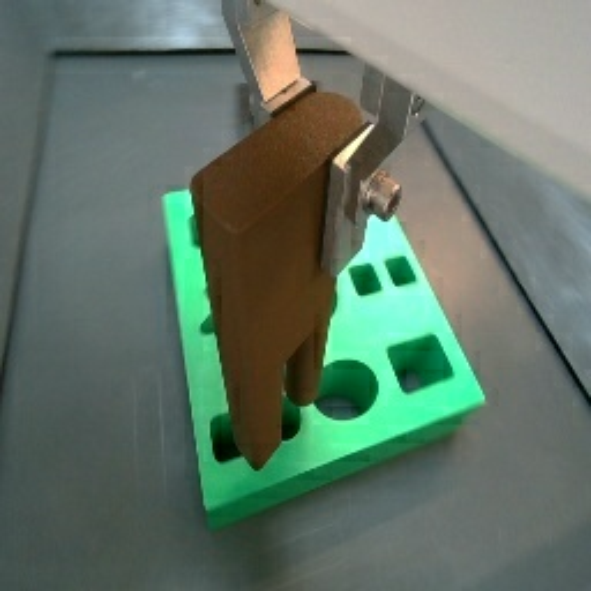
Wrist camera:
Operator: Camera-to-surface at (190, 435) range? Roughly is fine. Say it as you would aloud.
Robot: two hundred ninety-eight millimetres
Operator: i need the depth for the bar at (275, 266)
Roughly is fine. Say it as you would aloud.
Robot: one hundred twenty-five millimetres
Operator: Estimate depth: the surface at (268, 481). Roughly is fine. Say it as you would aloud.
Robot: two hundred forty-two millimetres
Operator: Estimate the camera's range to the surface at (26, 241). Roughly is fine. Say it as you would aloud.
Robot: three hundred sixty-seven millimetres
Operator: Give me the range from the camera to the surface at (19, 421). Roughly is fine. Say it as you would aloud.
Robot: two hundred eighty-six millimetres
